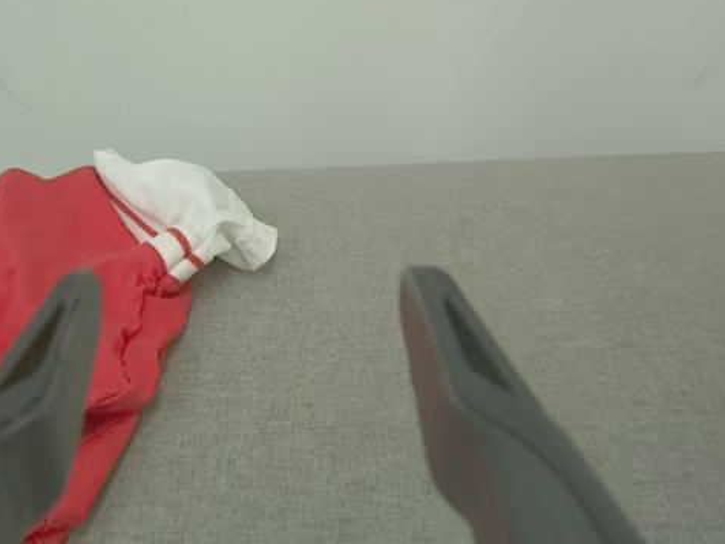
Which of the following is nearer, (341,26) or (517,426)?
(517,426)

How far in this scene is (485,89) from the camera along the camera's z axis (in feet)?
2.104

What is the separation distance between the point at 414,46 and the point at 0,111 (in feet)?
1.196

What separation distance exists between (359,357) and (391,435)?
43 mm

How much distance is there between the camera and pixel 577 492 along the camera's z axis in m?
0.082

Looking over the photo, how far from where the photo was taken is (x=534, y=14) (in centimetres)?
61.5

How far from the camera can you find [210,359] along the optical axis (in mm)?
307

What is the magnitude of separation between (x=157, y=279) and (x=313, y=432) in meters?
0.100

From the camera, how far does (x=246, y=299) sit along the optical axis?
34.4 centimetres

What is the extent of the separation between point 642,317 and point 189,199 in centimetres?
21.0

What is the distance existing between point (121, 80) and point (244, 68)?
0.107 metres

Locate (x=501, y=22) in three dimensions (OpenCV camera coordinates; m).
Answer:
(0.109, -0.199, 0.617)

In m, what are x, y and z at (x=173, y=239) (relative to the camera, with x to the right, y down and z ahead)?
(-0.084, -0.014, 0.327)

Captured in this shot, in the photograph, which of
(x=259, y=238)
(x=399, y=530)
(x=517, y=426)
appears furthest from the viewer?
(x=259, y=238)

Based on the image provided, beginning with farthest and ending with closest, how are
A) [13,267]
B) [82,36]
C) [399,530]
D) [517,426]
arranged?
[82,36] > [13,267] > [399,530] > [517,426]

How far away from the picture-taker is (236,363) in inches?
11.93

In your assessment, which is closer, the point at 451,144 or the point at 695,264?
the point at 695,264

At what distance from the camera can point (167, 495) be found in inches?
9.83

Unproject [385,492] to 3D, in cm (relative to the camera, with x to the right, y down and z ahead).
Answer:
(0.7, 7.3, 25.2)

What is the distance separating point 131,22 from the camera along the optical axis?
1.959ft

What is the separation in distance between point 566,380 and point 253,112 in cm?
42.3

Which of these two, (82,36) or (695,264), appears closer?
(695,264)

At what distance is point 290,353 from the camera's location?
0.309 m
